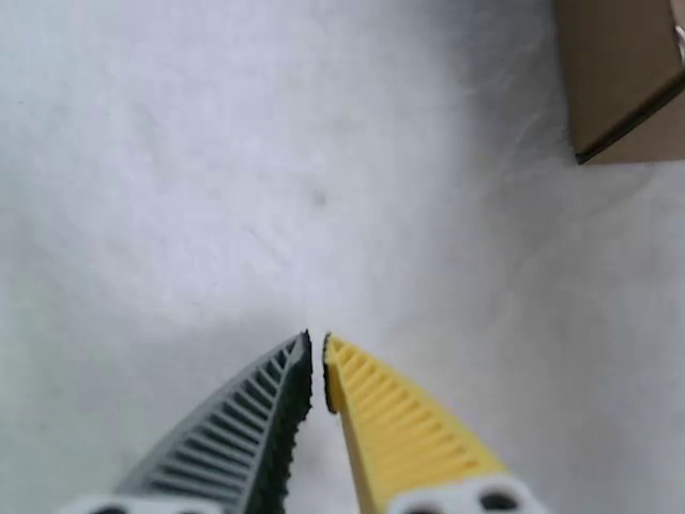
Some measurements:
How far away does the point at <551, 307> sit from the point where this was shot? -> Around 14.9 centimetres.
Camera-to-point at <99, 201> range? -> Around 16.0 centimetres.
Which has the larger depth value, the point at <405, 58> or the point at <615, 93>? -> The point at <405, 58>.
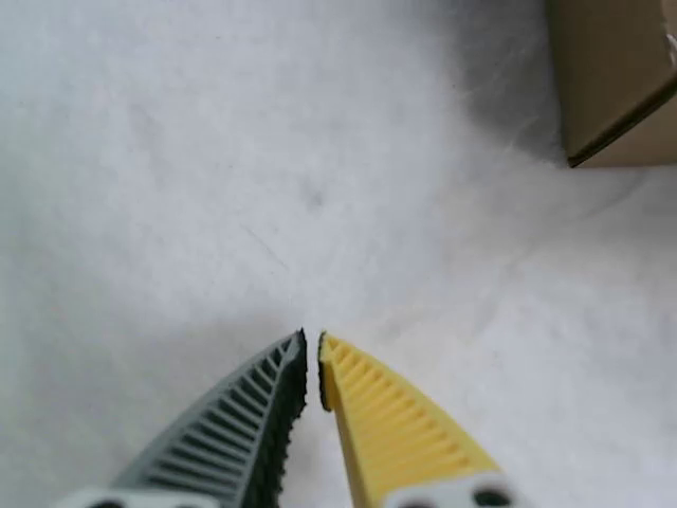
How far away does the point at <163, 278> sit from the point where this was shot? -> Around 15.5 centimetres.
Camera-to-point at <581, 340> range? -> Around 14.8 centimetres.
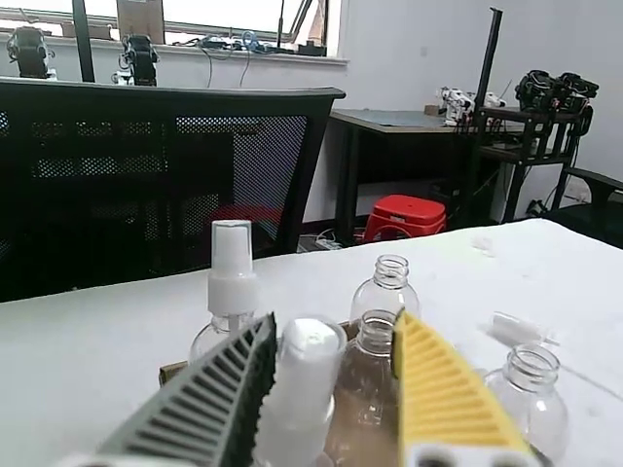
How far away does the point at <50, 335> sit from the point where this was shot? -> Around 39.0 centimetres.
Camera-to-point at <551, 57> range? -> Around 268.4 centimetres.
